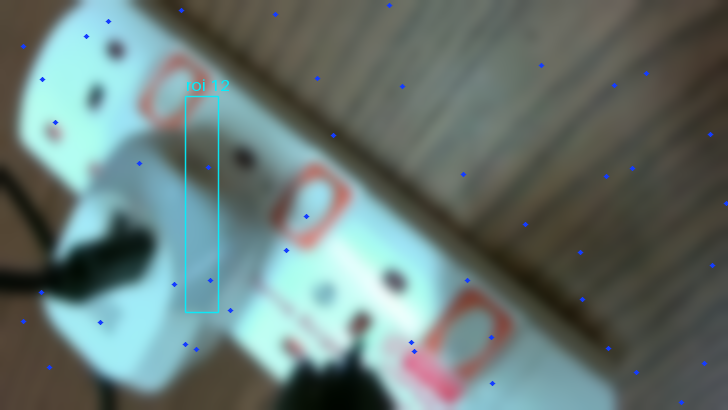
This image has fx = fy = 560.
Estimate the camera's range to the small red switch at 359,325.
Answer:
The camera is 154 millimeters from the small red switch at 359,325.
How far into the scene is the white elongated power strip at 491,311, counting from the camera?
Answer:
Depth: 145 millimeters.
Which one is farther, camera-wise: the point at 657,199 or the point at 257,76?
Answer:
The more distant is the point at 257,76.
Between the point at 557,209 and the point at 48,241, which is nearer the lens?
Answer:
Should be the point at 557,209.
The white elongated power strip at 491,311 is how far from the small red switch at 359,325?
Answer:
~36 millimeters
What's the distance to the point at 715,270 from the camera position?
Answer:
143 millimeters.
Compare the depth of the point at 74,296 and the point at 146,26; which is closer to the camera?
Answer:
Pretty sure it's the point at 74,296.
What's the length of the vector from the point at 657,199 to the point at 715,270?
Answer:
I'd say 23 millimeters.
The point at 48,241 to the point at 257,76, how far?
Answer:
Close to 126 millimeters.
